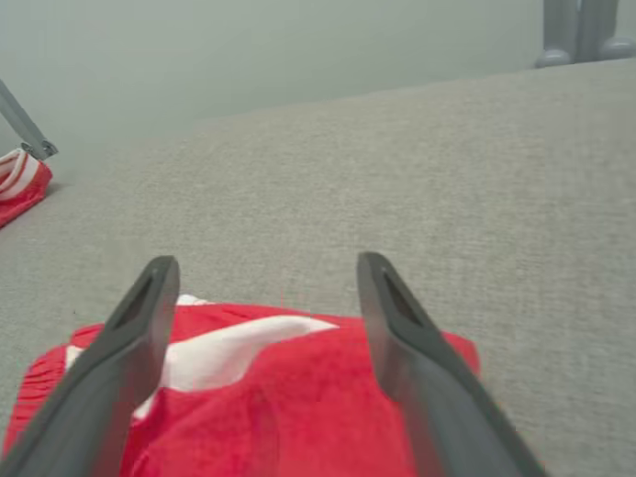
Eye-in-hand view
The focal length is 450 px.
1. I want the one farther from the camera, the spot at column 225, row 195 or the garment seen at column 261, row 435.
Probably the spot at column 225, row 195.
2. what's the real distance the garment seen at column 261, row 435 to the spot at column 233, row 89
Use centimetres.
~66.0 centimetres
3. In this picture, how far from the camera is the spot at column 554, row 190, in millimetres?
Roughly 223 millimetres.
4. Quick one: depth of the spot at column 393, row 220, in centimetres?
About 23.7 centimetres.
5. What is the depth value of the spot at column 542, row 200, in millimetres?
It's roughly 219 millimetres from the lens.
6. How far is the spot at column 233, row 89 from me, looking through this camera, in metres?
The spot at column 233, row 89 sits about 0.727 metres away.
